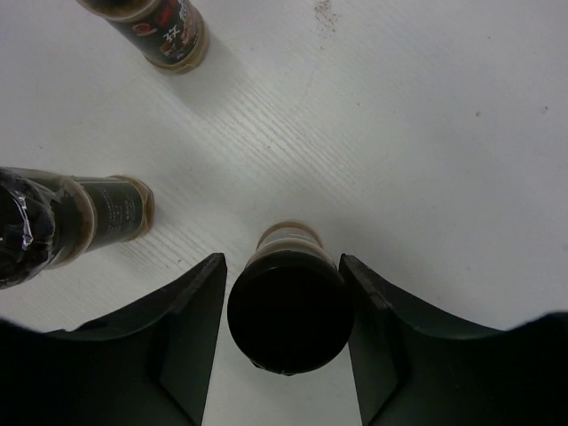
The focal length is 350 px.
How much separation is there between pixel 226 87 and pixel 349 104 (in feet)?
0.241

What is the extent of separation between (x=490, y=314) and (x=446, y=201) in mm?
77

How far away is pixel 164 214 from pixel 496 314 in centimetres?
21.6

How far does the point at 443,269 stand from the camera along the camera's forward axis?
21.5 centimetres

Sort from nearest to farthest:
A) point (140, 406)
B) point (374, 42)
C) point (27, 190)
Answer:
point (140, 406) → point (27, 190) → point (374, 42)

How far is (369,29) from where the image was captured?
204 millimetres

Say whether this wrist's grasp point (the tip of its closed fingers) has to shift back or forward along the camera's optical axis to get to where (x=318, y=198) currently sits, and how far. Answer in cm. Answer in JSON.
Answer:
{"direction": "forward", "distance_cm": 6.3}

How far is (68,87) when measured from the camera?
0.685ft

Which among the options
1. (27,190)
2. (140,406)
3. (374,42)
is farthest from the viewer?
(374,42)

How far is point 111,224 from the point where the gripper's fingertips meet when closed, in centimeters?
8.1

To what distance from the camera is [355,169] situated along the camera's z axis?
0.210 metres

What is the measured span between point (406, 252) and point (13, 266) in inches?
7.61

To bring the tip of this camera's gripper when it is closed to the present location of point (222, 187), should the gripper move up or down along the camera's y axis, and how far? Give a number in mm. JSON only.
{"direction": "up", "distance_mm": 35}

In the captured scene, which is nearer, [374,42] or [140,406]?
[140,406]

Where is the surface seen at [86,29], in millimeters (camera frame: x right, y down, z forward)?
(-116, -108, 206)

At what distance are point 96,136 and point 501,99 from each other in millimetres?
245

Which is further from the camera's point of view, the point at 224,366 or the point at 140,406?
the point at 224,366

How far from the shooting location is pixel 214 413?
22.5cm

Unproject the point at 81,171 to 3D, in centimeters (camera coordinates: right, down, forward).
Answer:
(-12.3, -2.5, 21.3)

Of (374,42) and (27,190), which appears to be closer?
(27,190)

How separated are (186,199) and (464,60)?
18.5cm

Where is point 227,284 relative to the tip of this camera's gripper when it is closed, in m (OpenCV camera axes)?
(-0.033, 0.024, 0.067)

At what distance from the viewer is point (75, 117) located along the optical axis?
21.0cm

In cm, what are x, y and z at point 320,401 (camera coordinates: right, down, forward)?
(2.6, 12.2, 22.3)

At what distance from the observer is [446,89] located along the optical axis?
20.6cm

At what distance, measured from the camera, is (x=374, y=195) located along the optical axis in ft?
0.694

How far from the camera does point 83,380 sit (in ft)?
0.176
